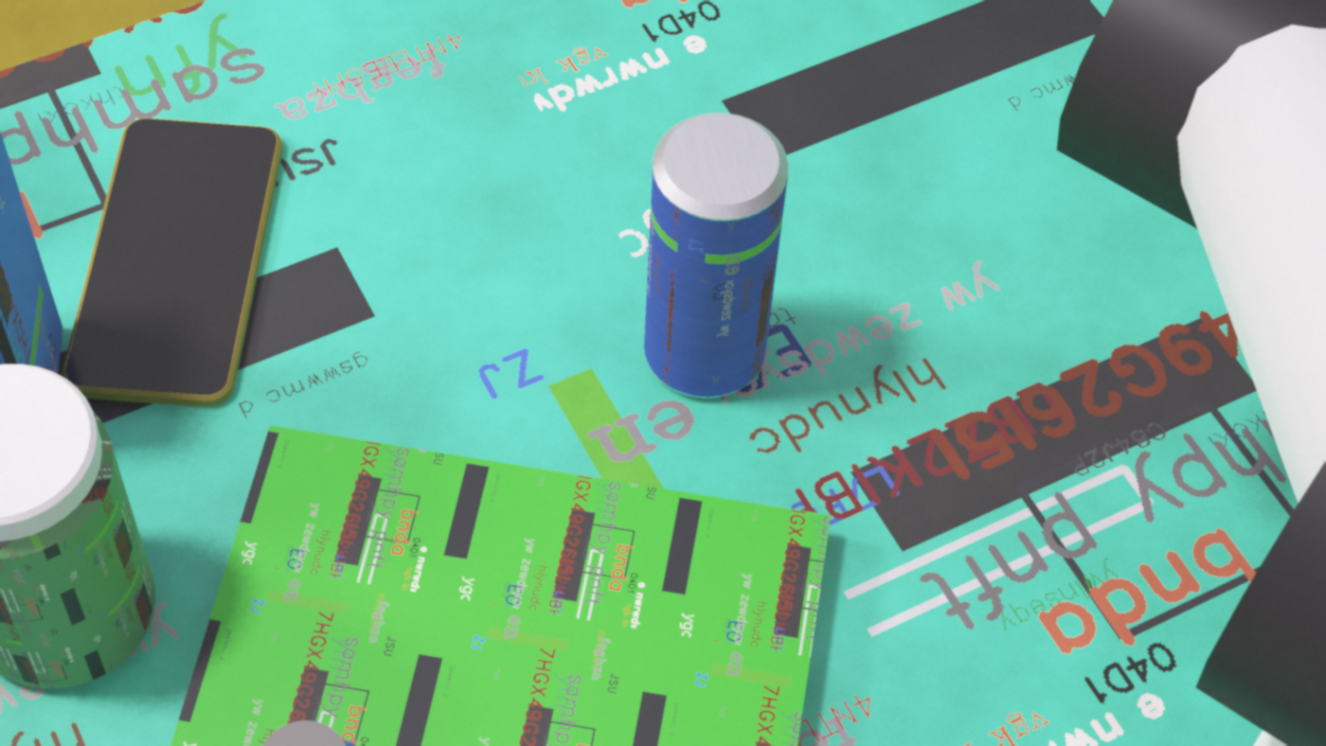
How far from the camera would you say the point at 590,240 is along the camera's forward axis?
1.041 m

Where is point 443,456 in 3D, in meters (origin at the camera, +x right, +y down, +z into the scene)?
(-0.091, 0.035, 0.955)

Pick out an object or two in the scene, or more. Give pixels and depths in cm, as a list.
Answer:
- can [712, 252]: 90.4 cm

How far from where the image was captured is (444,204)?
3.443 ft

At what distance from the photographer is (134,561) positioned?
883mm

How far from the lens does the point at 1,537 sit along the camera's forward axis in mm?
810

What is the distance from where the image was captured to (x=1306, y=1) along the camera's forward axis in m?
0.731

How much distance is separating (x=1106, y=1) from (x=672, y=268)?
0.330m

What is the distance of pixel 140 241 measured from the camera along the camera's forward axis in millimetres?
1022

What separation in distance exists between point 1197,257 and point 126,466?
482 millimetres

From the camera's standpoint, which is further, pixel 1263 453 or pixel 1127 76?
pixel 1263 453

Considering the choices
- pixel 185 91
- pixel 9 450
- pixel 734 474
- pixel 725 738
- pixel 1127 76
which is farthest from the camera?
pixel 185 91

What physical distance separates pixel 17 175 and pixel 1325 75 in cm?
60.9

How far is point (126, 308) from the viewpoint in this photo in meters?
1.002

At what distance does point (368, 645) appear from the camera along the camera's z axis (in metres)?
0.906

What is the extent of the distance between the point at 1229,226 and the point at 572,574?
0.350 meters

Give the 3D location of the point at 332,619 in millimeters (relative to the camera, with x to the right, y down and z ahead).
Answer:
(-130, 97, 912)

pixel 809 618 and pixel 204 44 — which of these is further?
pixel 204 44
